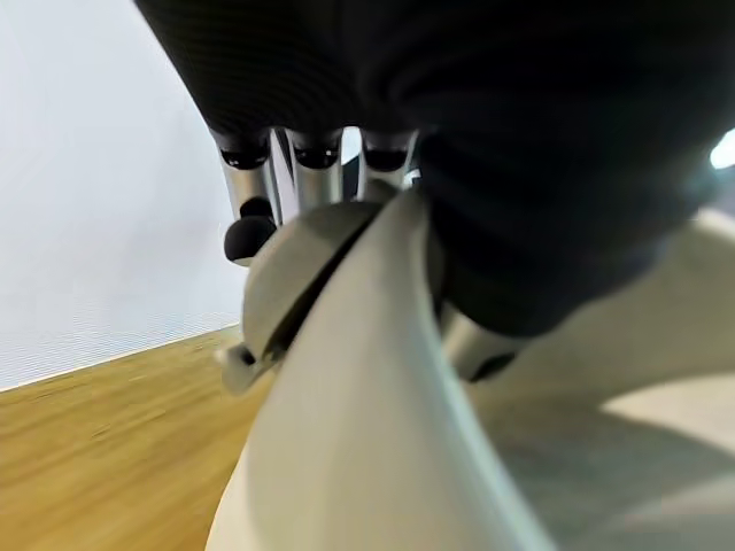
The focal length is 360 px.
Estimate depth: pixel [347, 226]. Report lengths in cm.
5.7 centimetres.

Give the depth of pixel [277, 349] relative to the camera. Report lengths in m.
0.066 metres.

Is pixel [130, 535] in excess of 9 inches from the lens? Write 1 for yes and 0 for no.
0

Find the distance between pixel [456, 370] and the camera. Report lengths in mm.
61 millimetres.

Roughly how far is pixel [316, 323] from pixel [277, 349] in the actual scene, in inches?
0.5 inches.

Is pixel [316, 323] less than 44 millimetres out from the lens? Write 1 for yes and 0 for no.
0

